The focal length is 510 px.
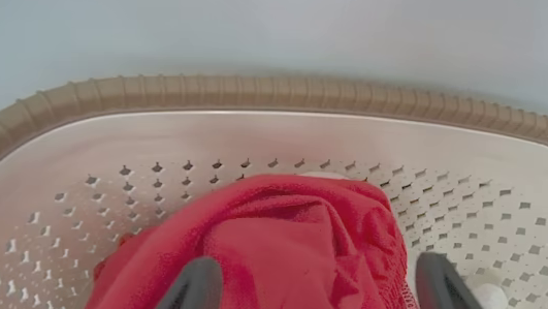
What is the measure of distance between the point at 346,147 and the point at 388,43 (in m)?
0.060

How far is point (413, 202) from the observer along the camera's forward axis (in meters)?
0.285

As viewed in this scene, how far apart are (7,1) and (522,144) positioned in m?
0.216

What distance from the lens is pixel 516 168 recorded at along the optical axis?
9.46 inches

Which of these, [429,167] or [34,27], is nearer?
[34,27]

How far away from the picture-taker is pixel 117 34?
0.196 metres

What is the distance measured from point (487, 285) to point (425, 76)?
0.440 ft

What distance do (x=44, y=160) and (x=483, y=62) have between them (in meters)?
0.186

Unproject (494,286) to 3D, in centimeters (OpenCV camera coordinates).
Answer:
(12.8, 7.6, 27.2)

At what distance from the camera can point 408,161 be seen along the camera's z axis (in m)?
0.258

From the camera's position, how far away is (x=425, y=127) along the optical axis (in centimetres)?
23.8

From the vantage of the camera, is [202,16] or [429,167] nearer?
[202,16]

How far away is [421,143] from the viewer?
9.69 inches

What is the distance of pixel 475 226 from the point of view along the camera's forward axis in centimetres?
27.2

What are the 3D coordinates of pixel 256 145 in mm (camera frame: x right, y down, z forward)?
(-7, -3, 234)

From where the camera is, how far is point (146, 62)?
21.3 centimetres

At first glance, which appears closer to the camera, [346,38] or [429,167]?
[346,38]

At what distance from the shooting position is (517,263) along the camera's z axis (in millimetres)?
259

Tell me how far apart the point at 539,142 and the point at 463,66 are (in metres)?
0.053

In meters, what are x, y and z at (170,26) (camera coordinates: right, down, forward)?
(-0.036, -0.045, 0.191)

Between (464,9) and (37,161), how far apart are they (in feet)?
0.568
